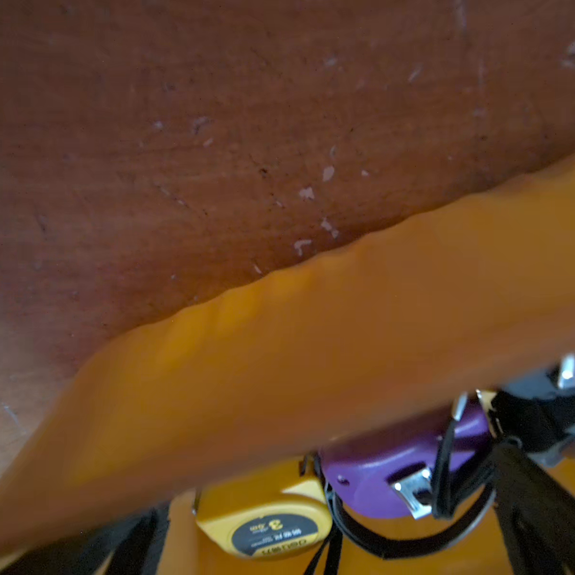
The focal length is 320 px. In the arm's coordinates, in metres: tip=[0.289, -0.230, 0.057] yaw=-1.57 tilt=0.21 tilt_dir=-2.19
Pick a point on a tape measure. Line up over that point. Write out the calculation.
Tape measure: pixel (262, 513)
Where the gripper would land: (308, 350)
Offset right in the picture ≈ -0.026 m
Offset up in the picture ≈ -0.062 m
Picture right, in the arm's axes = (cos(yaw), sin(yaw)) = (cos(-1.57), sin(-1.57)) = (0.001, -1.000)
Picture up, in the arm's axes = (-sin(yaw), cos(yaw)) = (1.000, 0.001)
Move = offset right × picture right + offset up × picture up = -0.026 × (0.001, -1.000) + (-0.062) × (1.000, 0.001) = (-0.062, 0.026) m
New position = tip + move = (0.289, -0.230) + (-0.062, 0.026) = (0.227, -0.204) m
Length of the move = √((-0.062)² + 0.026²) = 0.067 m
Lined up to begin with (within 0.02 m)? 0.067 ≥ 0.02, so no
